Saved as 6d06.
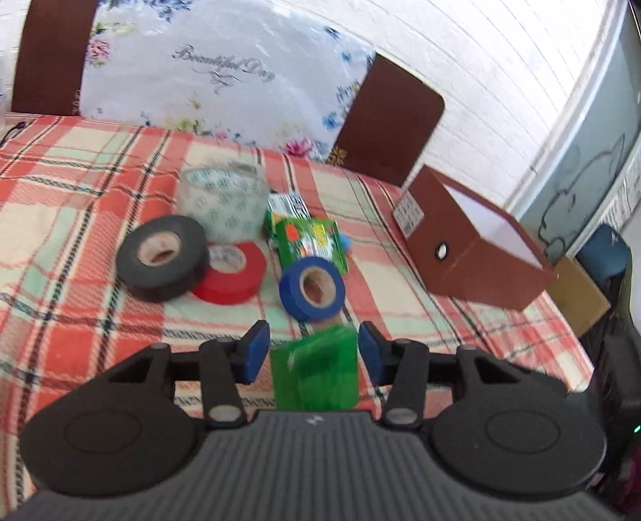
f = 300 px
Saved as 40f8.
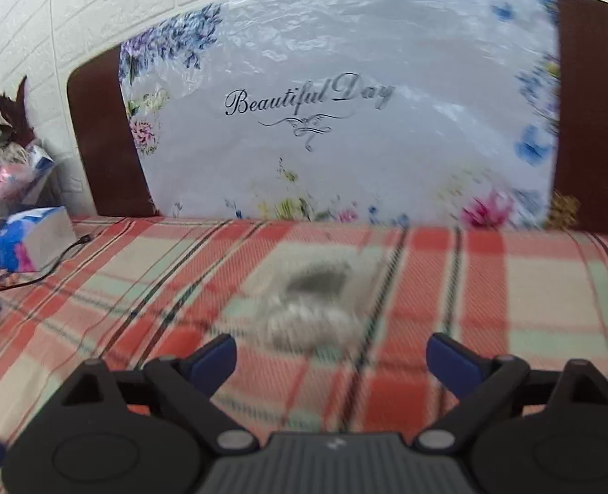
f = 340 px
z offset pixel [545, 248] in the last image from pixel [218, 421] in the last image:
17 centimetres
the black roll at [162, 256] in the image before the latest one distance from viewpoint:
20 centimetres
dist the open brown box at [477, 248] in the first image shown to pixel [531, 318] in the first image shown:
31 centimetres
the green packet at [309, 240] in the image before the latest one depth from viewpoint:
28 centimetres
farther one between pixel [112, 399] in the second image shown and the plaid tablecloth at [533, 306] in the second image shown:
the plaid tablecloth at [533, 306] in the second image shown
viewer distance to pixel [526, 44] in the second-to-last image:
45 centimetres
